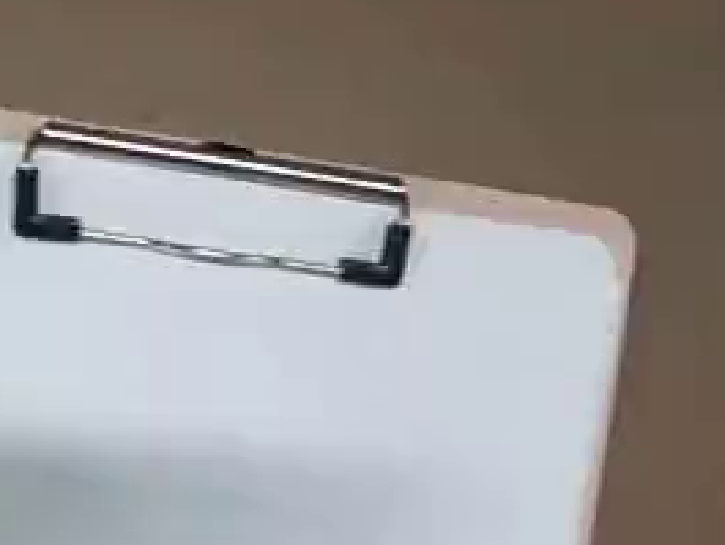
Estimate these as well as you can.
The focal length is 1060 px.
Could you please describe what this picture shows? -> The picture shows part of a clipboard with a metal clip and black corner grips, with a white sheet on it, against a plain brown surface.
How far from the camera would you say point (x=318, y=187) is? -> Approximately 0.264 m.
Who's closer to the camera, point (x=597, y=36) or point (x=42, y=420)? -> Point (x=42, y=420).
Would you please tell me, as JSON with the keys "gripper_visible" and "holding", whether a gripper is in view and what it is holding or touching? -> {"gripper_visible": false, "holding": null}
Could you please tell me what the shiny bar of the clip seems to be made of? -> Shiny metal
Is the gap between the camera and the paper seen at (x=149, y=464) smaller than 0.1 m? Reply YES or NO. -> NO.
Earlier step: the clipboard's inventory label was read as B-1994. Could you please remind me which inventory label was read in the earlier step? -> The inventory label was read as B-1994.
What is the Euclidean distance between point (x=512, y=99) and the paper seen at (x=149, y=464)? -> Approximately 0.131 m.
